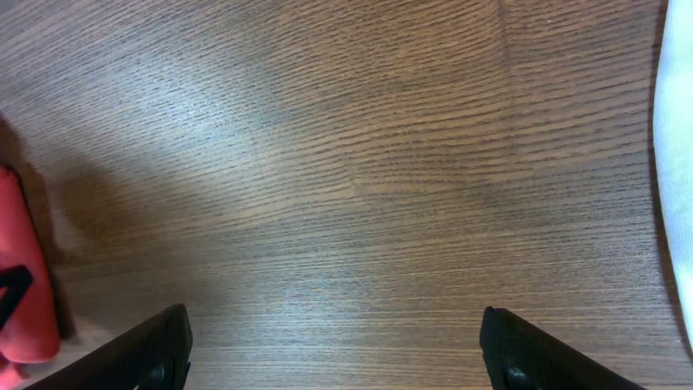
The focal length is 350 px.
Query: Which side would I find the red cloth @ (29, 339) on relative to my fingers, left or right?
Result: left
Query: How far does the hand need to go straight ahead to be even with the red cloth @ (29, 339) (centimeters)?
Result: roughly 11.5cm
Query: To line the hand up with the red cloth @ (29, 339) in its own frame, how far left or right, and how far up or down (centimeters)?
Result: left by 23.0cm and down by 13.2cm
